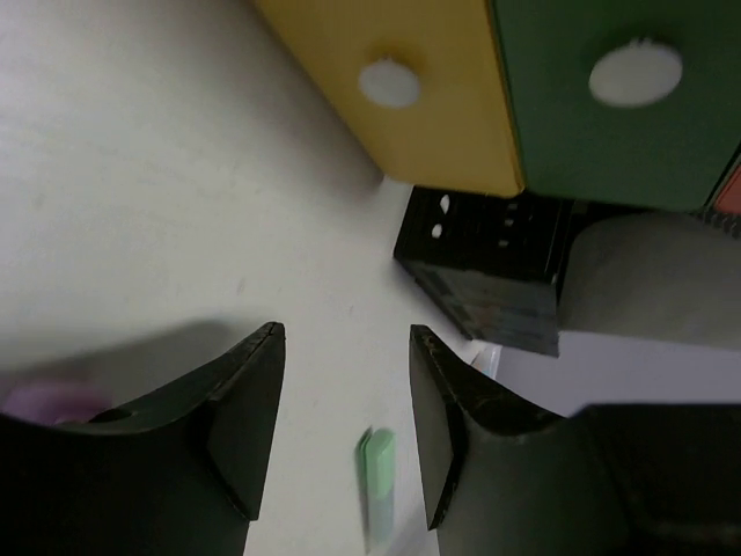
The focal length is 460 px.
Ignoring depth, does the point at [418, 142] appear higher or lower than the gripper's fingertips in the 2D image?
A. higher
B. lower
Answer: A. higher
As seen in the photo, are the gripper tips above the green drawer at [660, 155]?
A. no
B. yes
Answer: A. no
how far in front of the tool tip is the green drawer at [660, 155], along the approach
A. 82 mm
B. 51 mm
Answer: B. 51 mm
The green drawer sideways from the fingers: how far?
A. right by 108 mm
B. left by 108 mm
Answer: A. right by 108 mm
